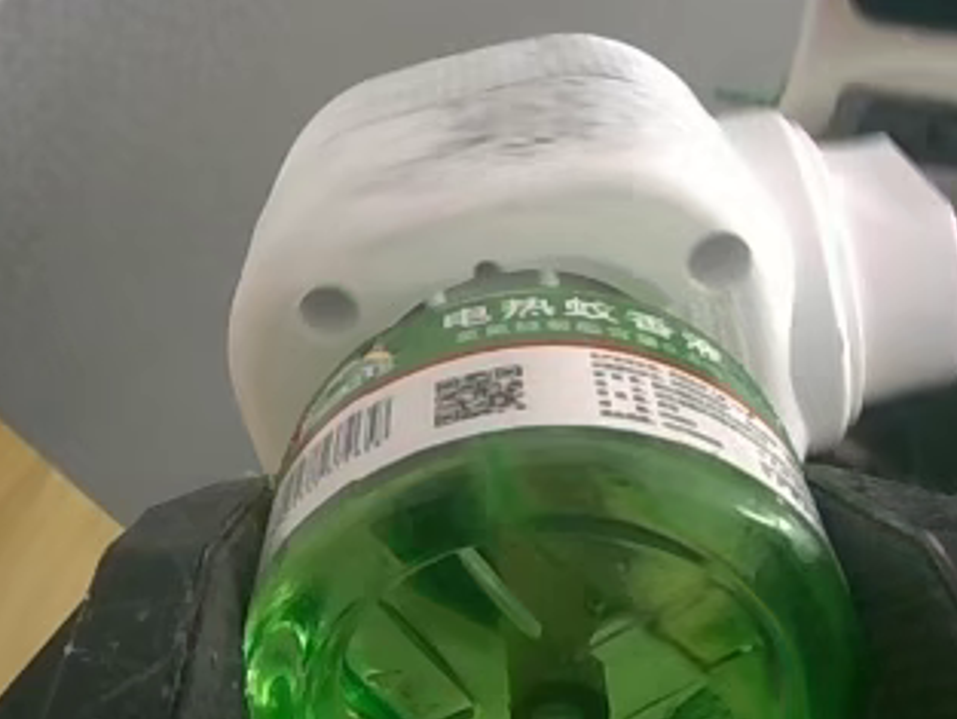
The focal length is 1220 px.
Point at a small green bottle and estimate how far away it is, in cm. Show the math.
Pixel: (554, 631)
Opposite edges: (258, 592), (845, 592)
Apparent size = 845 - 258 = 587 px
True size ≈ 3.8 cm
Distance = focal length * true size / apparent size = 1220 * 3.8 / 587 = 7.9 cm
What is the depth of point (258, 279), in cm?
11.1
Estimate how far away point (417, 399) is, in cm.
8.0
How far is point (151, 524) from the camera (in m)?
0.084
